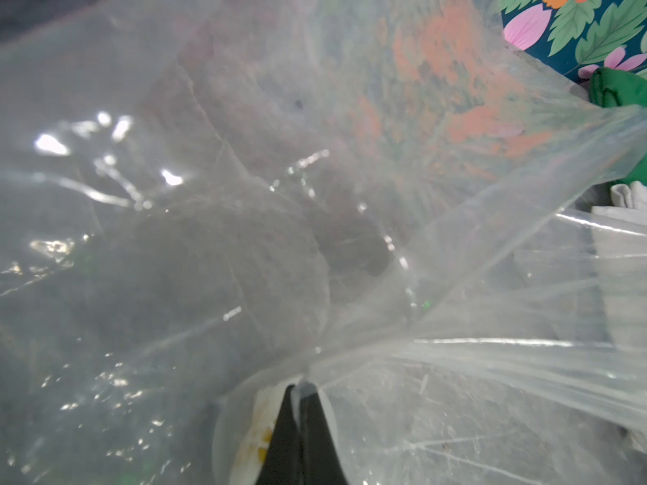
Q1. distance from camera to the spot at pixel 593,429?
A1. 187 millimeters

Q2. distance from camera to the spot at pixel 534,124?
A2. 280 millimeters

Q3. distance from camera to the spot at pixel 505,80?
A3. 299 millimeters

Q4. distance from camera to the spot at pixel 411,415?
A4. 147 millimeters

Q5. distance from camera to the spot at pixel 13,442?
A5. 92 millimeters

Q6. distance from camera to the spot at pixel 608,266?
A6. 229 millimeters

